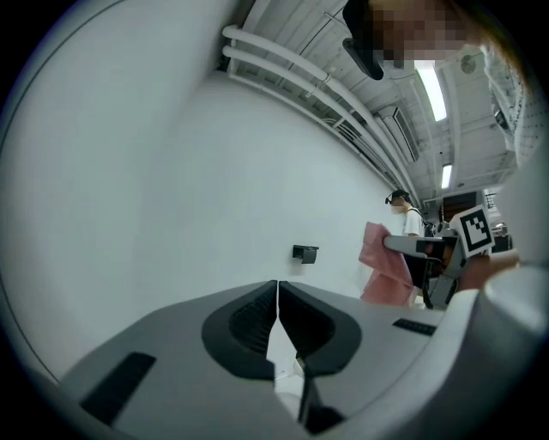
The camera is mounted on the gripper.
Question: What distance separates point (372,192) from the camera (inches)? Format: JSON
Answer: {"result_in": 69.8}

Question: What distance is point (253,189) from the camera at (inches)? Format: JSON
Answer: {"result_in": 34.9}

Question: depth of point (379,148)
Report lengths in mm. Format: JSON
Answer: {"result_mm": 1402}

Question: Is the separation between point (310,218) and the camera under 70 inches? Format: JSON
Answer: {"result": true}

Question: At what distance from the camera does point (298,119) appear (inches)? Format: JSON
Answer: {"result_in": 46.6}

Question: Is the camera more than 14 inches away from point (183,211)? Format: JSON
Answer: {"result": true}

